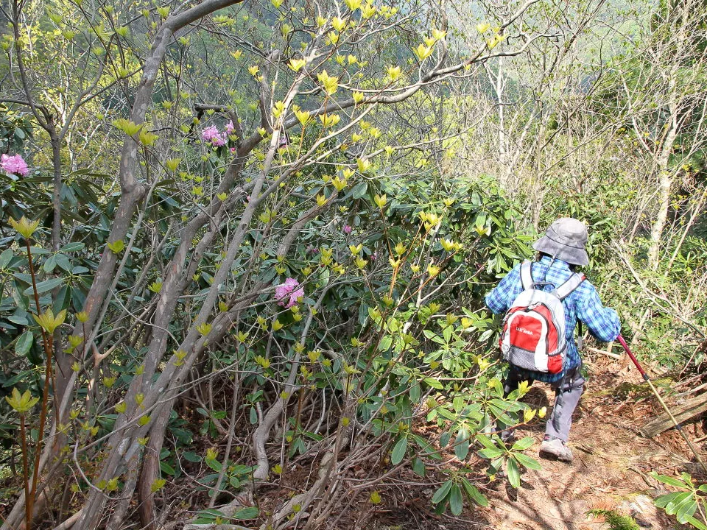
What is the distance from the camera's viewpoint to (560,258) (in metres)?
2.73

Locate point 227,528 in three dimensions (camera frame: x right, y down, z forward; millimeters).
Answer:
(-463, 964, 1779)

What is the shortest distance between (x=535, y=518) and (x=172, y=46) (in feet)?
16.9

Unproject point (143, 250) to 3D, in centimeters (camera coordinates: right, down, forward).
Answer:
(-120, -8, 275)

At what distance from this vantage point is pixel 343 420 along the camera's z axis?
1.68 metres

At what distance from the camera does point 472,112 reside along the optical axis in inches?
292

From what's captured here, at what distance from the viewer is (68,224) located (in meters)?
2.70

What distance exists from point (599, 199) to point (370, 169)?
3778 mm

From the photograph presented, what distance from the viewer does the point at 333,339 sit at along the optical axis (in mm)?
3105

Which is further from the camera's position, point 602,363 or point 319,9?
point 602,363

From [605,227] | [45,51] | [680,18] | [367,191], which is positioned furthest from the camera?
[45,51]

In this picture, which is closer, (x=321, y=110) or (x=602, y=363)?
(x=321, y=110)

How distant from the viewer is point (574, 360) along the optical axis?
2.86 m

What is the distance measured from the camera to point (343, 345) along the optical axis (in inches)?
121

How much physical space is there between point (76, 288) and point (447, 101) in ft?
18.9

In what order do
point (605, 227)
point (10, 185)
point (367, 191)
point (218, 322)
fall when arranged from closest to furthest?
point (218, 322)
point (10, 185)
point (367, 191)
point (605, 227)

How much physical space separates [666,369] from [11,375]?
4986 millimetres

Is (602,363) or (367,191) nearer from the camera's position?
(367,191)

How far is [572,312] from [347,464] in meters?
1.58

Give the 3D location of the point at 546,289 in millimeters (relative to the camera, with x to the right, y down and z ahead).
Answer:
(1065, 136, 2730)

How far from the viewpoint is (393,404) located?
2345mm

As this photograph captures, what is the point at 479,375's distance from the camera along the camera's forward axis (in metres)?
2.46

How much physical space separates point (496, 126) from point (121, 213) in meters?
6.95
